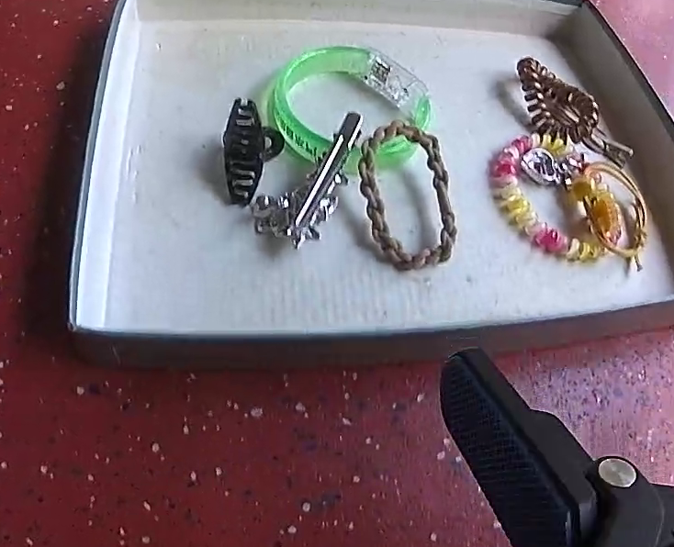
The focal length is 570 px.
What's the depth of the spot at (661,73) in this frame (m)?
0.350 meters
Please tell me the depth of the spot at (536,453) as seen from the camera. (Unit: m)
0.086 meters
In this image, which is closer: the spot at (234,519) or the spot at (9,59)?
the spot at (234,519)
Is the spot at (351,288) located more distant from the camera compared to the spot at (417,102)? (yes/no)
no
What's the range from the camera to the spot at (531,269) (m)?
0.236 meters
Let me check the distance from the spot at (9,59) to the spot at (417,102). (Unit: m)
0.219 meters
